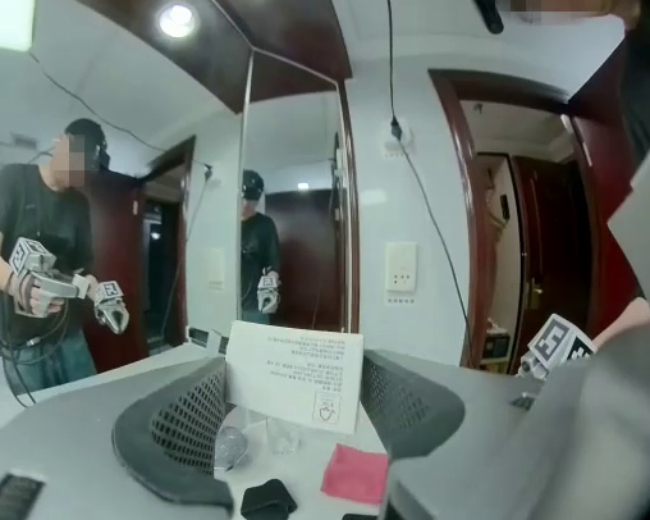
The depth at the soap at x=297, y=364 is 3.6 in.
From the spot at x=393, y=164 to the soap at x=297, y=364 it is 26.7 in.
The distance from the camera to the spot at x=138, y=187 comes out to 39.9 in.
Straight-line distance, the spot at x=468, y=288 to the spot at x=411, y=153: 18.5 in.
The spot at x=314, y=345 has a depth from the camera of 3.8 in.
The image puts the spot at x=411, y=153 at a depth of 23.0 in.
